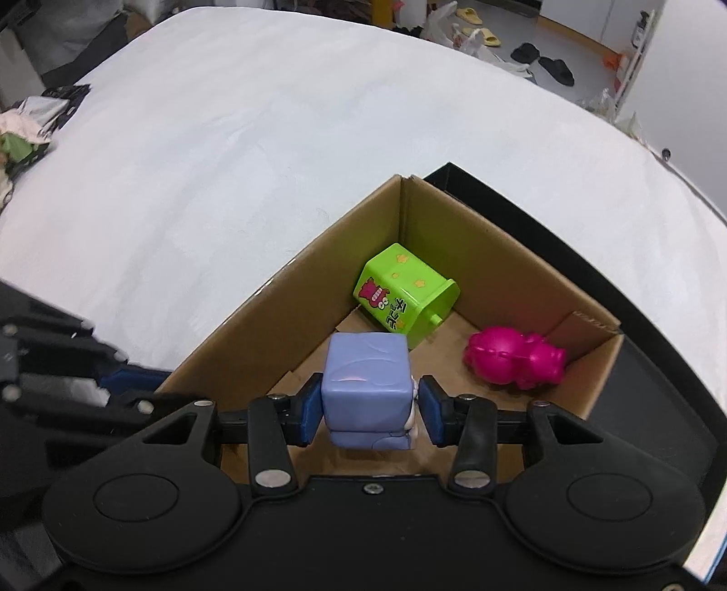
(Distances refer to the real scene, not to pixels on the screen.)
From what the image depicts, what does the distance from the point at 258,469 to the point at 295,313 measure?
14.1 cm

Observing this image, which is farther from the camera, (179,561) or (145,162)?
(145,162)

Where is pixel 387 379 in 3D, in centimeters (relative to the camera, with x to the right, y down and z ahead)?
(0.5, 3.0, 12.9)

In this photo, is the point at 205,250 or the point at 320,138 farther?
the point at 320,138

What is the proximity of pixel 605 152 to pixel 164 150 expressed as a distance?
0.625 meters

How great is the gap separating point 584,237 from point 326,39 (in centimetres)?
57.3

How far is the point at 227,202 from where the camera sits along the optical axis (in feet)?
1.068

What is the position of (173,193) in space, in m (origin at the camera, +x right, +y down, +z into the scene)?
(-0.237, -0.128, 0.338)

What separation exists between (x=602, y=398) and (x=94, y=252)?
562mm

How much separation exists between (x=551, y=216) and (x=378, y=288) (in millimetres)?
227

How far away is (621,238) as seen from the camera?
0.304m

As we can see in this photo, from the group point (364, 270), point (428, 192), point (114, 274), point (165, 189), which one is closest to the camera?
point (428, 192)

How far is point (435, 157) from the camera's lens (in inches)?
13.74

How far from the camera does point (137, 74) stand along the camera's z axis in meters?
0.539

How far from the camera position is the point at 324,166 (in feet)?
1.129

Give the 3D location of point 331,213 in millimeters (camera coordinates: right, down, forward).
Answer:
(-40, -83, 313)

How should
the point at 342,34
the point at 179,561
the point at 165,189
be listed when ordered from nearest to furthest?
the point at 179,561 < the point at 165,189 < the point at 342,34

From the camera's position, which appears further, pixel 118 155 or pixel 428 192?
pixel 118 155

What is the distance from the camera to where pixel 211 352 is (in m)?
0.155

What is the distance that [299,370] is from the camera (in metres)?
0.235

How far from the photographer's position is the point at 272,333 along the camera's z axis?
0.189 m

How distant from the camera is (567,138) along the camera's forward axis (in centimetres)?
37.3

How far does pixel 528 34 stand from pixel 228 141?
2.169 metres
